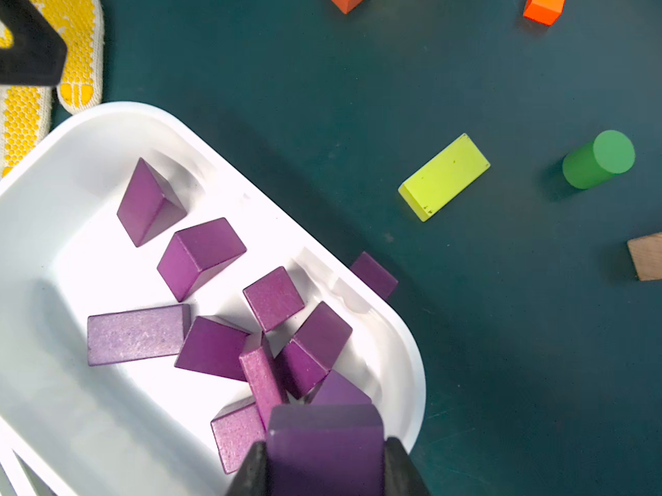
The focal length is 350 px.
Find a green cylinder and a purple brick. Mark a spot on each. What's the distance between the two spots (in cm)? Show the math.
Green cylinder: at (604, 157), depth ≈ 24.2 cm
Purple brick: at (325, 444), depth ≈ 8.3 cm
Difference across the image ≈ 22.7 cm
Depth difference = 24.2 − 8.3 = 15.9 cm
Distance = √(difference across the image² + depth difference²) = √(22.7² + 15.9²) = 27.7 cm
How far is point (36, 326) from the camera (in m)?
0.23
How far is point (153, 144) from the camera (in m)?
0.22
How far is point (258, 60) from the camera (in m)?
0.28
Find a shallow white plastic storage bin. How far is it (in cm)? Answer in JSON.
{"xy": [39, 263], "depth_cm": 23.4}
